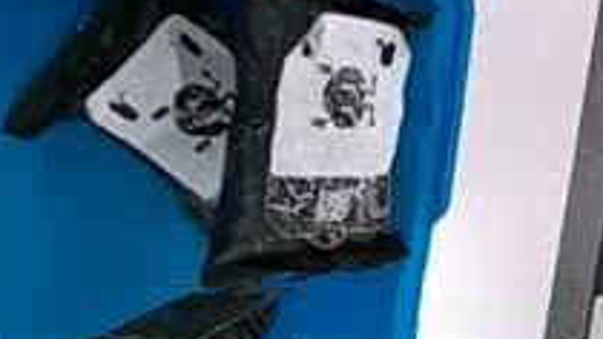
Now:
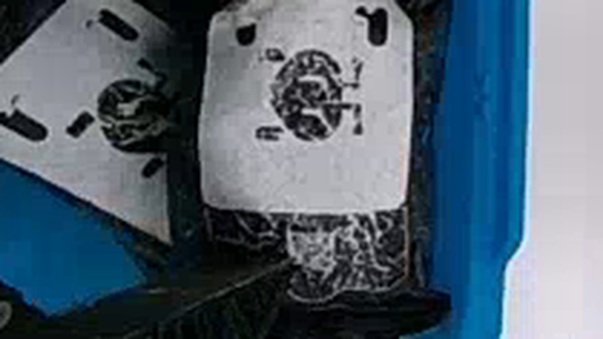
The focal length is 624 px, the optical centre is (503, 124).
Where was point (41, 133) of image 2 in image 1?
[135, 117]
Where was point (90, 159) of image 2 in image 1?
[164, 137]
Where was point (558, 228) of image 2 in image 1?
[455, 195]
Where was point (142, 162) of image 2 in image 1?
[195, 142]
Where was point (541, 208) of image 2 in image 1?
hidden
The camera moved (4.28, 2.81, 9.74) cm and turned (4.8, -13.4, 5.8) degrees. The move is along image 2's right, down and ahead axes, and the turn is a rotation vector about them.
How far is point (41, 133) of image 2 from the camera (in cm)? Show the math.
In image 1: (135, 117)
Lens distortion: small
Corrected for the turn = (135, 117) rotated by (-4.8, 13.4, -5.8) degrees = (313, 194)
Parallax in x = 313 - 41 = 272 px
Pixels from centre = 313 - 503 = -190 px
Depth = (focal length · move right - pixels from centre · move ahead) / parallax = (624 · 4.28 - (-190) · 9.74) / 272 = (2670.72 - (-1850.6)) / 272 = 4521.32 / 272 = 16.6 cm
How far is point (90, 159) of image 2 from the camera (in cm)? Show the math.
In image 1: (164, 137)
Lens distortion: small
Corrected for the turn = (164, 137) rotated by (-4.8, 13.4, -5.8) degrees = (338, 211)
Parallax in x = 338 - 90 = 248 px
Pixels from centre = 338 - 503 = -165 px
Depth = (focal length · move right - pixels from centre · move ahead) / parallax = (624 · 4.28 - (-165) · 9.74) / 248 = (2670.72 - (-1607.1)) / 248 = 4277.82 / 248 = 17.2 cm
